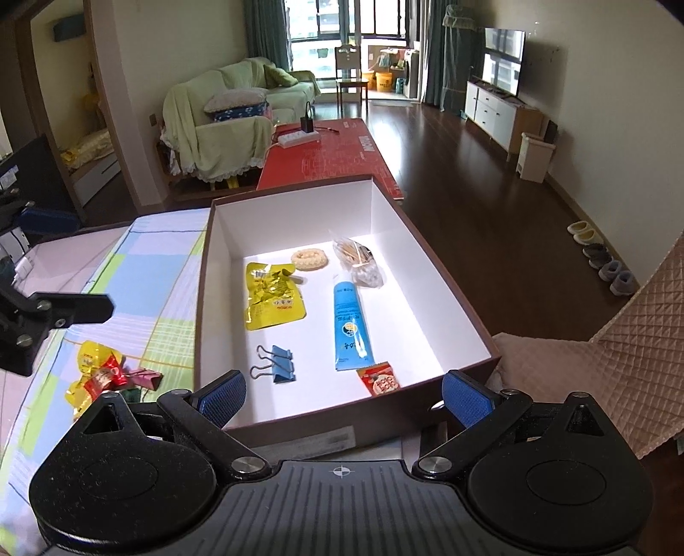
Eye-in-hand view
Order the blue binder clip @ x=276, y=364 and the covered sofa @ x=222, y=124 by distance to the camera: which is closest? Return JSON.
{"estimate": "blue binder clip"}
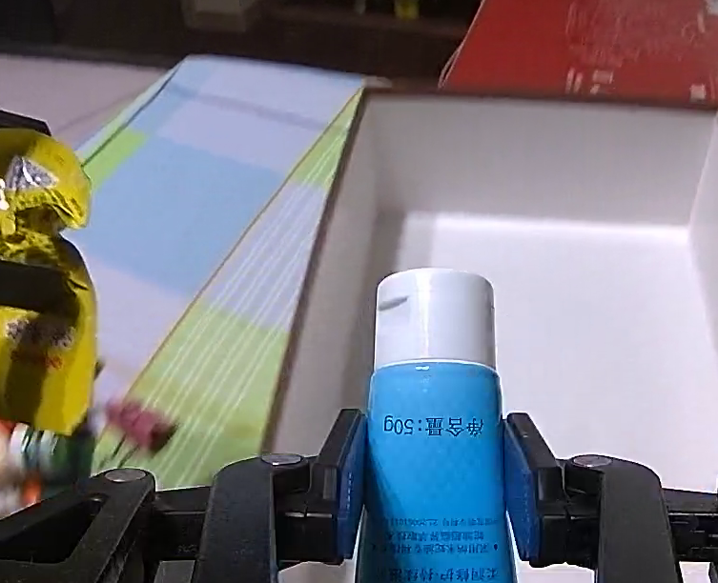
Order the blue hand-cream tube @ x=436, y=430 and the white-lined box @ x=534, y=268 by distance to the camera: which is closest? Return JSON.
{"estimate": "blue hand-cream tube"}
